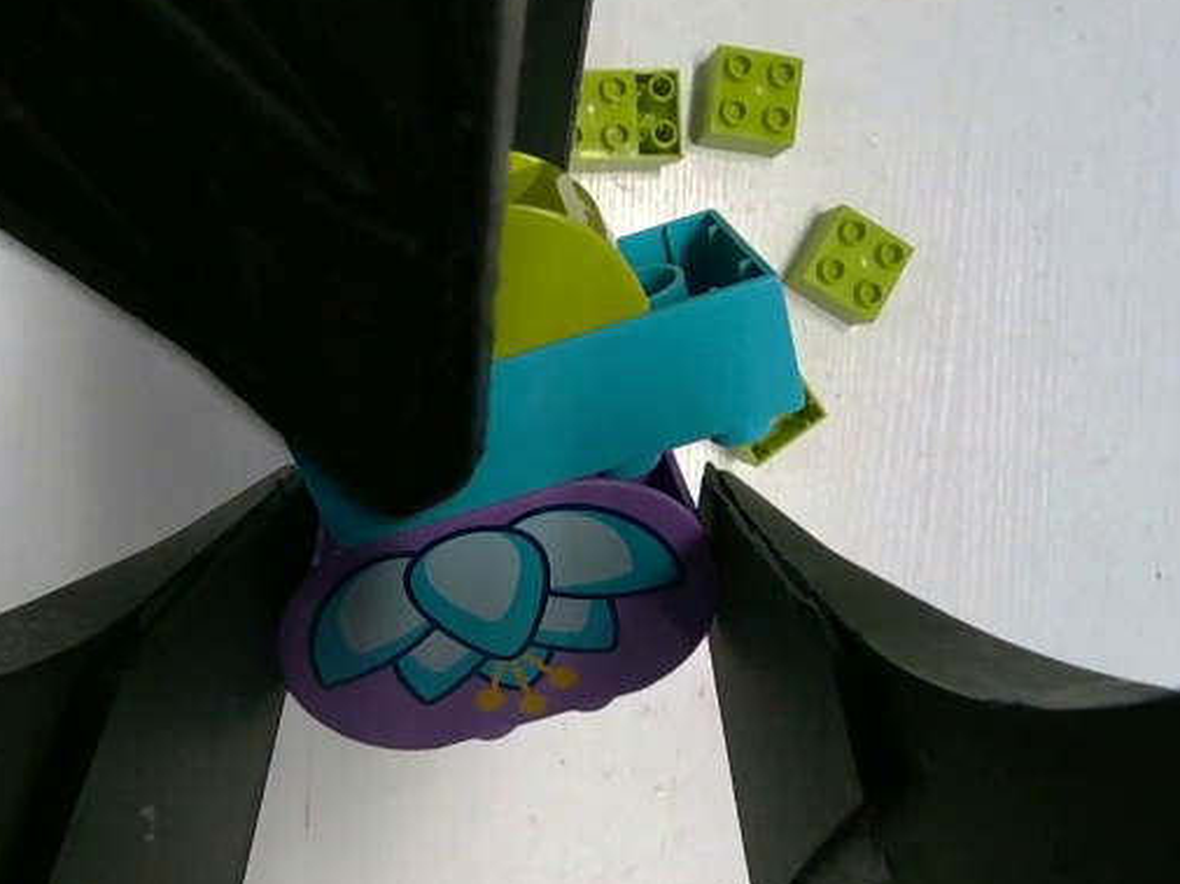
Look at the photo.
Input: Check whether the lime-green lego near (745,108) measures more than 7 cm from side to side. True or false?
Output: False
Input: What is the direct line distance between the teal-blue lego near (588,404) and the lime-green lego near (745,108)?
Output: 23.7 cm
